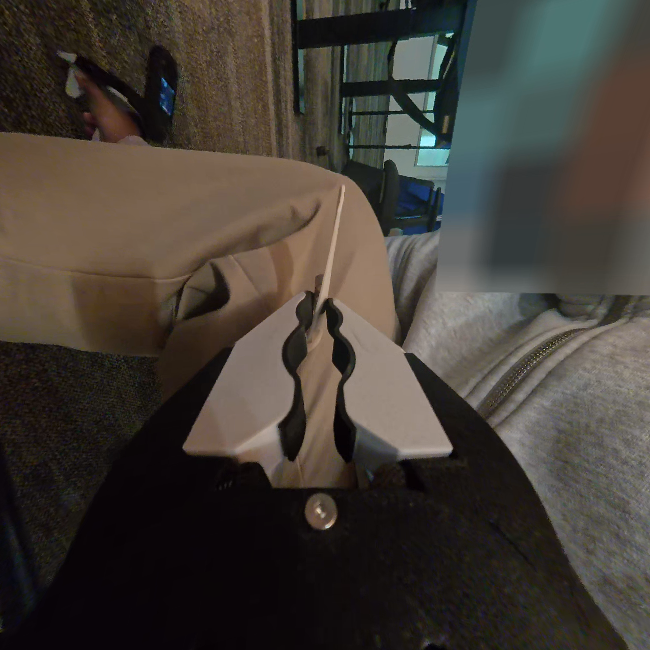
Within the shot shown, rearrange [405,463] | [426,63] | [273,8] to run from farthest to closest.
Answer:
[426,63]
[273,8]
[405,463]

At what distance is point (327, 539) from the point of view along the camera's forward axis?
0.153 feet

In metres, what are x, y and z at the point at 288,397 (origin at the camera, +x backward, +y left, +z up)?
(-0.077, 0.010, -0.021)

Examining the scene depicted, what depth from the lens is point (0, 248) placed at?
0.423 feet

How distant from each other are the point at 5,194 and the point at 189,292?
3.65 inches

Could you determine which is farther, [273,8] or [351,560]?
[273,8]

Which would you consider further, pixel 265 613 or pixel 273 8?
pixel 273 8

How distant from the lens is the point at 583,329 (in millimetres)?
203

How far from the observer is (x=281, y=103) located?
4.011 feet

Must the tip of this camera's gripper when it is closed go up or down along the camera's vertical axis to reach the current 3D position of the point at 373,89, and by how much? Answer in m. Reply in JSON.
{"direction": "up", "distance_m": 1.721}

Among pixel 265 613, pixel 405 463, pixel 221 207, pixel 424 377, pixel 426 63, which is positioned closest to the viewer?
pixel 265 613

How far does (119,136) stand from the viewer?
44.1 centimetres

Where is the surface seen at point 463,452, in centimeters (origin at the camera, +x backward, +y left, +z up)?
(-6.4, -3.2, -3.0)

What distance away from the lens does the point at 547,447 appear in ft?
0.569

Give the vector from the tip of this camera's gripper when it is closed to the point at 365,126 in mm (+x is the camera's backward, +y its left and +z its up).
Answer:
(-3189, -492, 2423)

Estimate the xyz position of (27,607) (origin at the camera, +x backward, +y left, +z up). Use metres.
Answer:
(-0.427, 0.465, -0.441)

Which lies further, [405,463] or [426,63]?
[426,63]

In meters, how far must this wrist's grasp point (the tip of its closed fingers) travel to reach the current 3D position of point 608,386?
0.184

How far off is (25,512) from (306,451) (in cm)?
70.3

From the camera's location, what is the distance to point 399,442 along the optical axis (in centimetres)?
6.6

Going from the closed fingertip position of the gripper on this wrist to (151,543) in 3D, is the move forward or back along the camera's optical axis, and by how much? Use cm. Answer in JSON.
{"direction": "back", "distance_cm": 10.7}

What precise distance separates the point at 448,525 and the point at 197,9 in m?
1.135

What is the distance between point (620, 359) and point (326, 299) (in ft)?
0.643

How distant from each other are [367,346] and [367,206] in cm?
11.5

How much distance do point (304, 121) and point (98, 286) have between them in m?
1.760

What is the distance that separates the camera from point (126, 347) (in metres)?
0.176

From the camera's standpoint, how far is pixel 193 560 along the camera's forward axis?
0.044 meters
